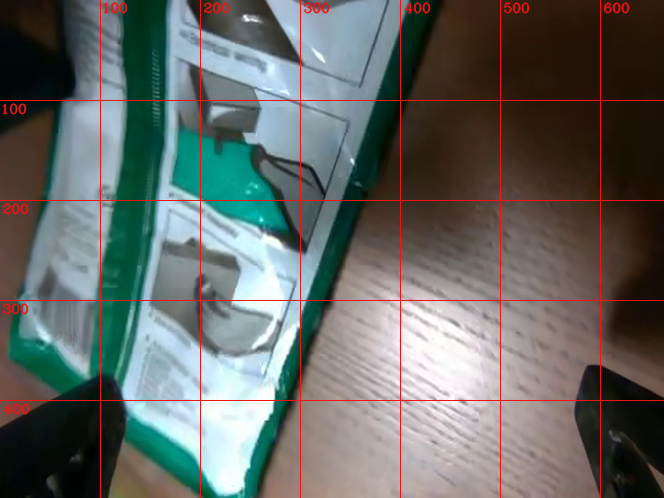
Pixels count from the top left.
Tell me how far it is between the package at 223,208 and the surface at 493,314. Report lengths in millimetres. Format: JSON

{"answer_mm": 92}

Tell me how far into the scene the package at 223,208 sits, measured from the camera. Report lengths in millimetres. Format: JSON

{"answer_mm": 152}

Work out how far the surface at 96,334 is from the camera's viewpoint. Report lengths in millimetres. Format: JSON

{"answer_mm": 204}

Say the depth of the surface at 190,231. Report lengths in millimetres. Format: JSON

{"answer_mm": 163}

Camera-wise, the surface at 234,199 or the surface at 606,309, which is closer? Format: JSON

{"answer": "surface at 606,309"}

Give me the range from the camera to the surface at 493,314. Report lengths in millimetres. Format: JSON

{"answer_mm": 119}

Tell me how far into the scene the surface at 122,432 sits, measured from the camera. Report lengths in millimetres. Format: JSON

{"answer_mm": 100}

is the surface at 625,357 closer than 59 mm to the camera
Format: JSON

{"answer": false}

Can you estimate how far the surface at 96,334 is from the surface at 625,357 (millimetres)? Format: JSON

{"answer_mm": 203}

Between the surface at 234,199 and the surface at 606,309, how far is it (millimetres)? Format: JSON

{"answer_mm": 112}

